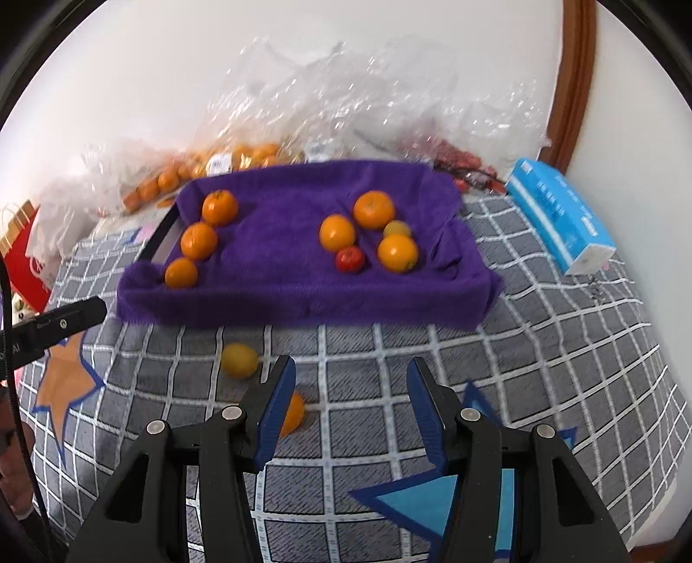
Operator: distance camera the surface at column 467, row 300
A: 184 mm B: 111 mm
Robot: A
Operator: Can you tell how far the surface at column 150, row 221 is from the camera?
A: 309 mm B: 201 mm
Robot: A
Operator: The surface at column 227, row 85 and the grey checked cloth at column 541, row 347: which of them is farther from the lens?
A: the grey checked cloth at column 541, row 347 B: the surface at column 227, row 85
Robot: B
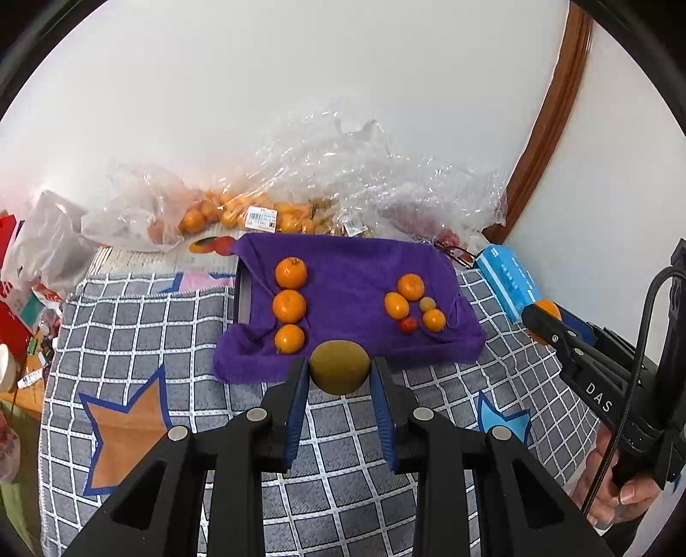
Operator: distance camera the red tomato at column 407, row 325
A: 343 mm B: 695 mm
Robot: A
Operator: Can you tell how far the purple towel at column 352, row 274 is from the camera?
A: 643 mm B: 1028 mm C: 1645 mm D: 402 mm
Robot: D
Operator: The surface at column 404, row 351 and the greenish-brown kiwi at column 339, row 367: which of them is farther from the lens?
A: the surface at column 404, row 351 B: the greenish-brown kiwi at column 339, row 367
Robot: A
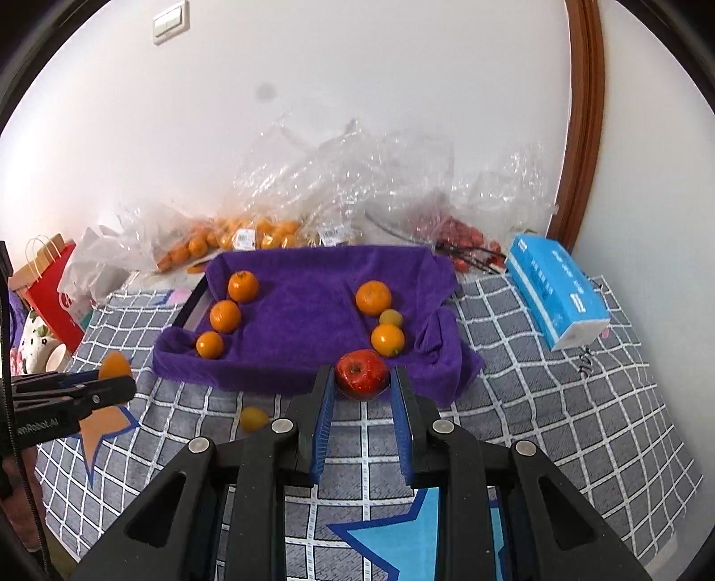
Operator: distance camera the surface at column 384, row 438
A: 221 mm B: 123 mm C: 69 mm
Robot: A
Operator: Can you tell how far the glossy red apple at column 362, row 373 is from the camera?
A: 111 mm B: 59 mm C: 32 mm
Robot: A
Operator: The surface at column 128, row 333 and the surface at column 512, row 216: which of them is farther from the lens?
A: the surface at column 128, row 333 B: the surface at column 512, row 216
Robot: B
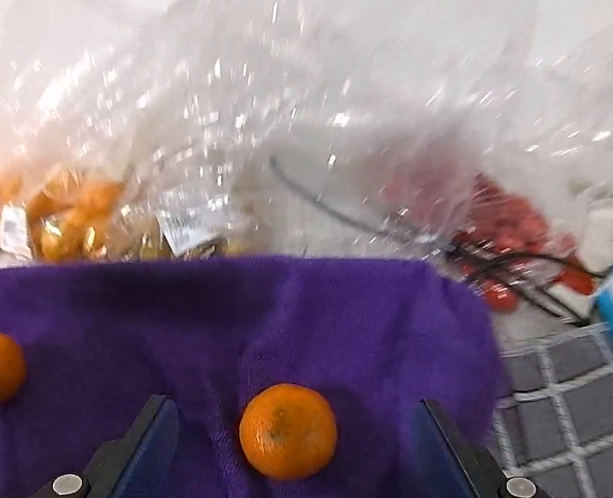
Operator: distance camera the surface at column 418, row 93
A: 172 mm B: 678 mm C: 86 mm D: 341 mm
Robot: A
Operator: Can you tell how far the surface at column 249, row 241 is from the camera?
A: 256 mm B: 29 mm C: 124 mm D: 60 mm
Robot: A
Operator: The surface at column 392, row 189 and the surface at column 75, row 242: which of them is farther from the lens?
A: the surface at column 75, row 242 B: the surface at column 392, row 189
Robot: A
